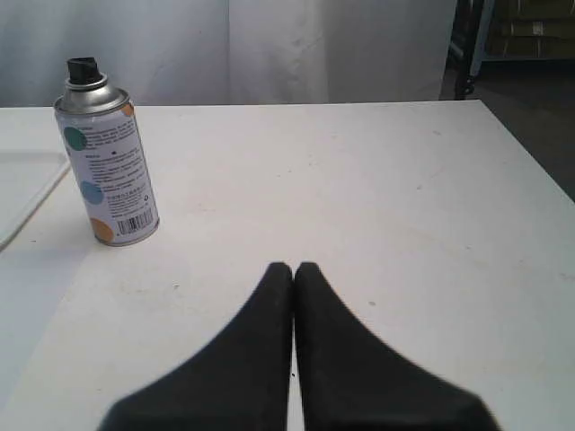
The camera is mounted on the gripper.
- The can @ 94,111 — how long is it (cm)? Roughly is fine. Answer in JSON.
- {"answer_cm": 17}
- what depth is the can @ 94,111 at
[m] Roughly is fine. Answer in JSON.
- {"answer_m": 0.34}
